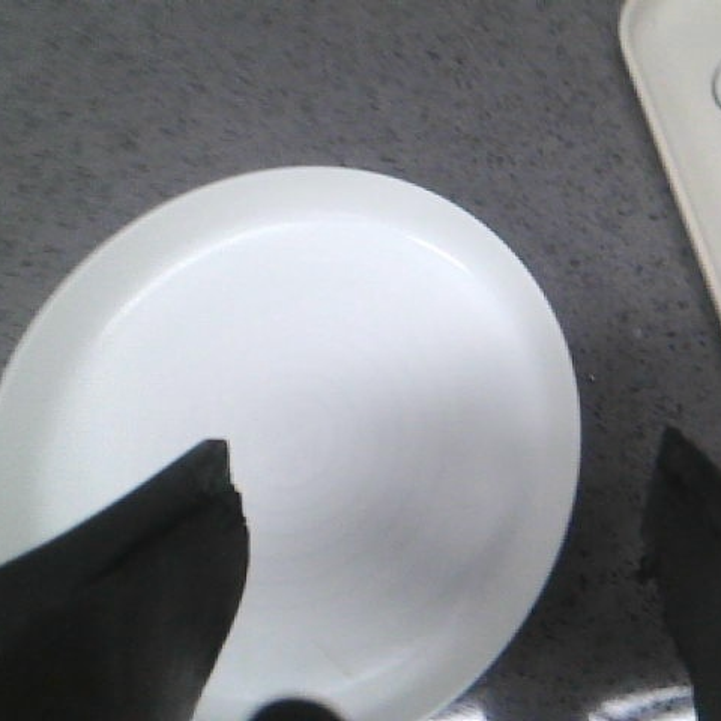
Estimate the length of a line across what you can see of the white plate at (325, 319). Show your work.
True size ≈ 18.4 cm
Opposite edges: (68, 278), (530, 606)
Apparent size = sqrt((530 - 68)^2 + (606 - 278)^2) = 567 px
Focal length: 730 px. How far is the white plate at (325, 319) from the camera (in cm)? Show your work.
Depth = focal length * true size / apparent size = 730 * 18.4 / 567 = 23.7 cm
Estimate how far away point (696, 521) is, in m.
0.099
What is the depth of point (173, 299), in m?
0.262
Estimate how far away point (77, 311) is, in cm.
25.2
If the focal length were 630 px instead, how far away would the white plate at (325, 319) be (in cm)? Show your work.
Depth = focal length * true size / apparent size = 630 * 18.4 / 567 = 20.4 cm
